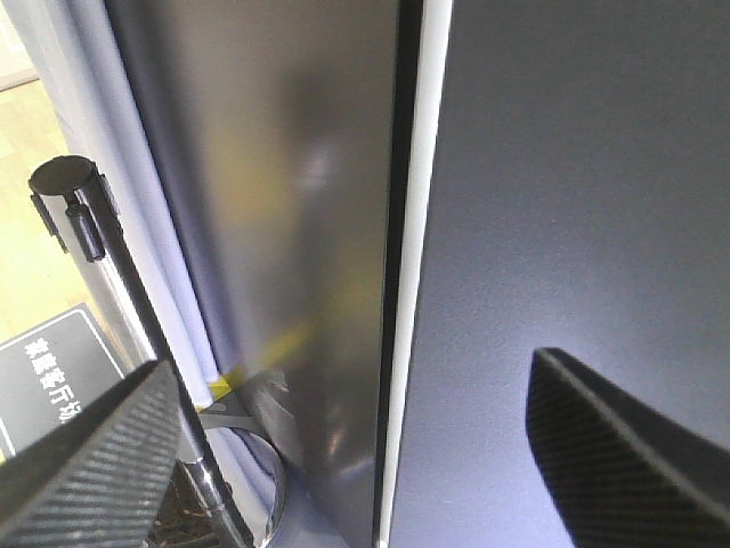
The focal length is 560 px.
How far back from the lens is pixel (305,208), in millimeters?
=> 548 millimeters
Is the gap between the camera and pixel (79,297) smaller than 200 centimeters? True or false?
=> true
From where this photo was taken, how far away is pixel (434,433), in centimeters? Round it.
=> 58 centimeters
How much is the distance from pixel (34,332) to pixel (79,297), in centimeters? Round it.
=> 15 centimeters
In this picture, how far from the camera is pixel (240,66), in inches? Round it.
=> 21 inches
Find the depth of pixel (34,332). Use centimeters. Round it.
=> 154 centimeters
